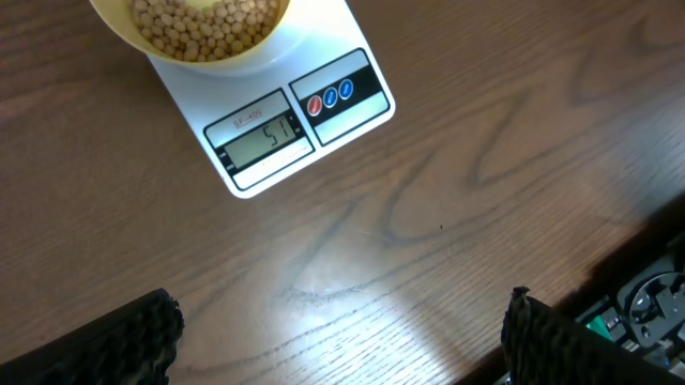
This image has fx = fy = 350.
What's nearer the camera in this picture, the point at x=443, y=28 or the display near x=262, y=140?
display near x=262, y=140

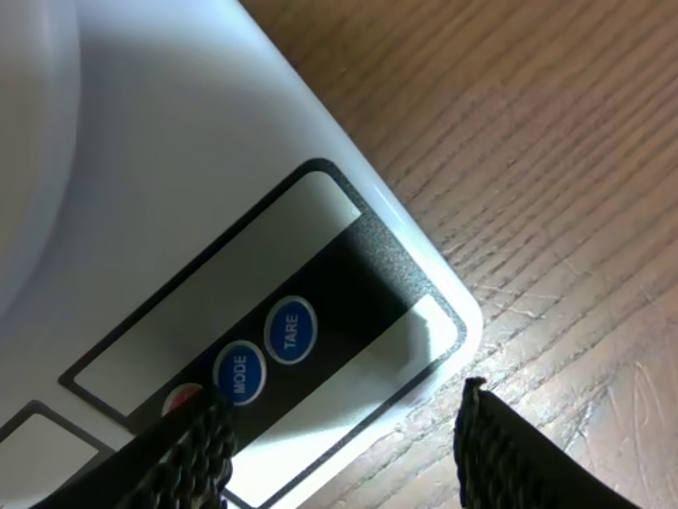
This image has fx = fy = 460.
What's nearer the camera in this picture, the point at x=671, y=361 or the display near x=212, y=289?
display near x=212, y=289

